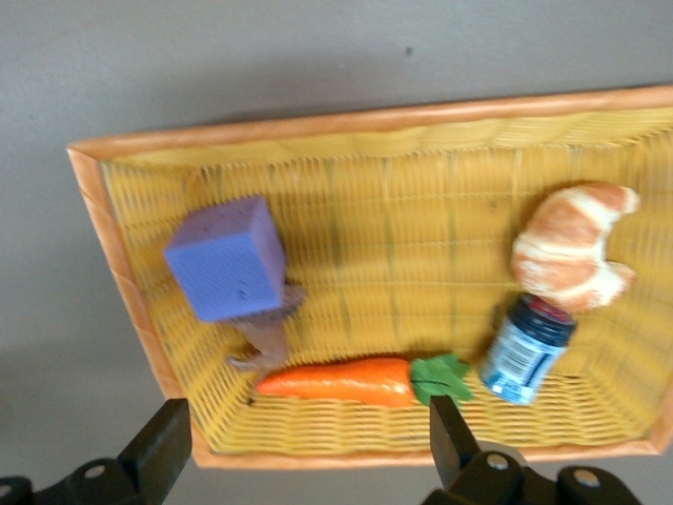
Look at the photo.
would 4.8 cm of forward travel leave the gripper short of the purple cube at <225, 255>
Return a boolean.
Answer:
True
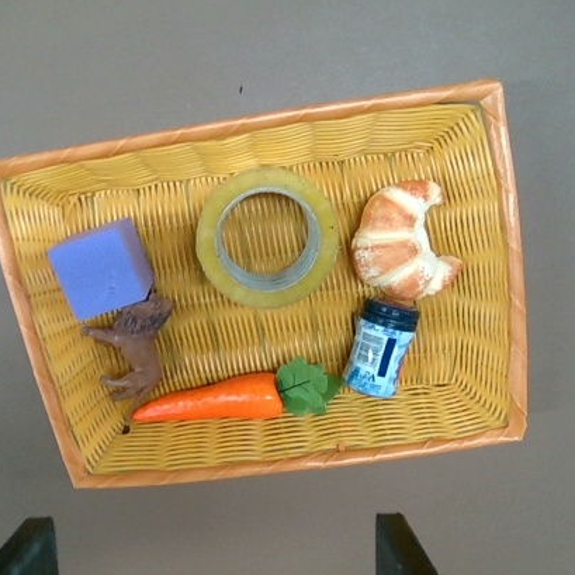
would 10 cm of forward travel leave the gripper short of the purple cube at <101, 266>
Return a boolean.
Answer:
True
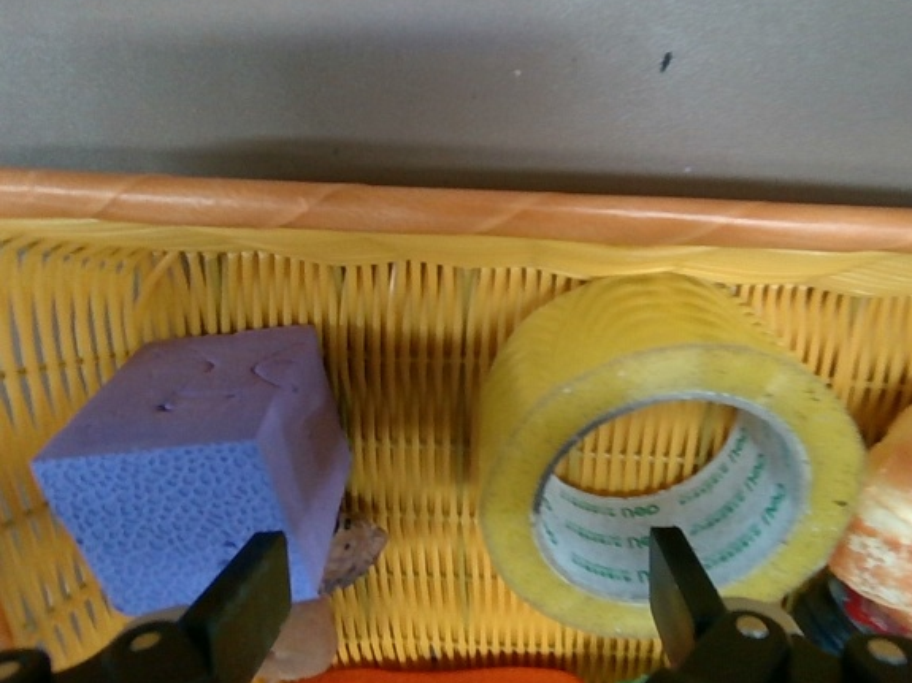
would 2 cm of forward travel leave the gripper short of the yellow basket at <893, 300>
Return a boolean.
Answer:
True
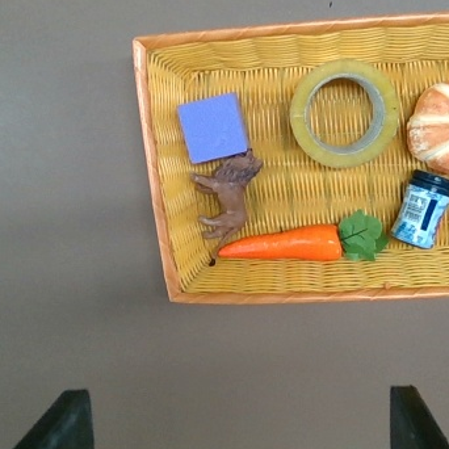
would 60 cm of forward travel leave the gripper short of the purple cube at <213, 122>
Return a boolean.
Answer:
False
